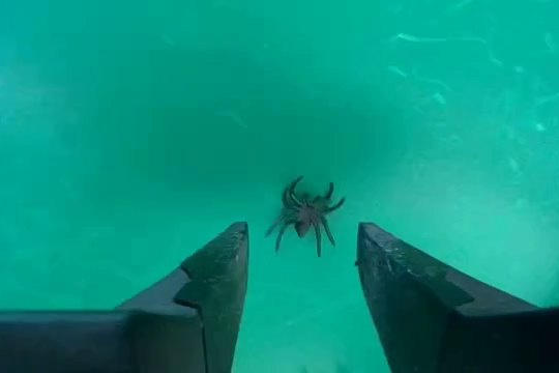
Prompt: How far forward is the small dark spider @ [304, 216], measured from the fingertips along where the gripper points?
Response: roughly 30 millimeters

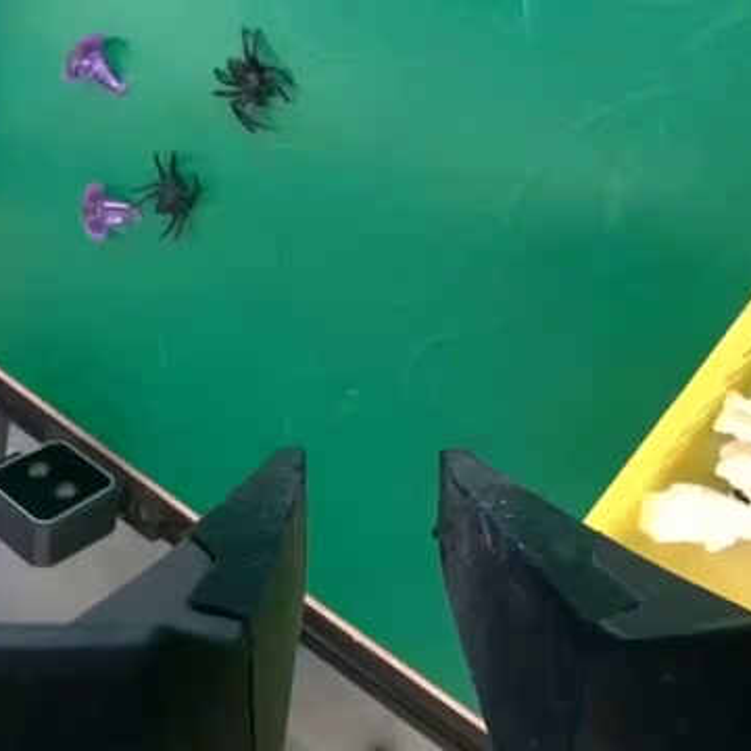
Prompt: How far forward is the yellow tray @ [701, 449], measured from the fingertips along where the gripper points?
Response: roughly 69 millimeters

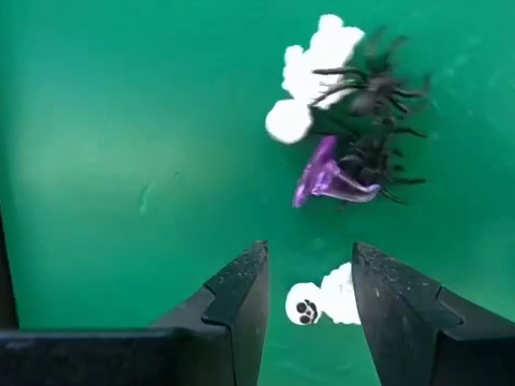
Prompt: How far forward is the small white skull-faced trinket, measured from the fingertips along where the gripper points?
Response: roughly 8 millimeters

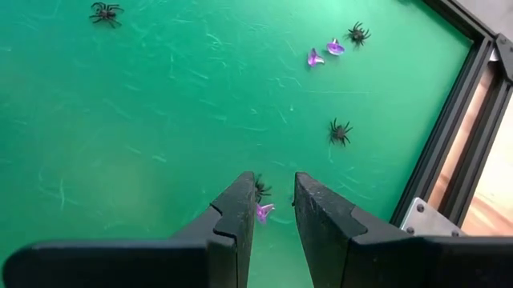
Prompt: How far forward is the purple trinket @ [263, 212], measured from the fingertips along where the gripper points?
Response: roughly 141 millimeters

